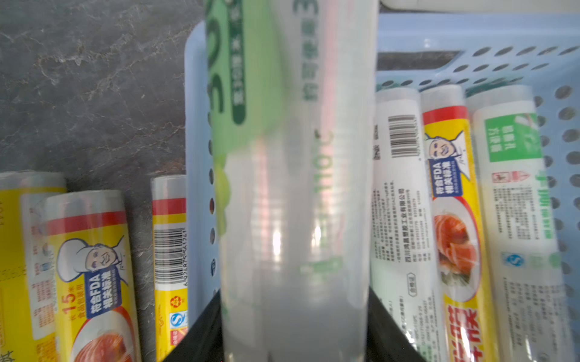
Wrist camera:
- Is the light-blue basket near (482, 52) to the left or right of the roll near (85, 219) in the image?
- right
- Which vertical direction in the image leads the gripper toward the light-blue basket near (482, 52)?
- up
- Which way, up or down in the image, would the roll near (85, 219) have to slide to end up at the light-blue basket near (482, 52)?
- up
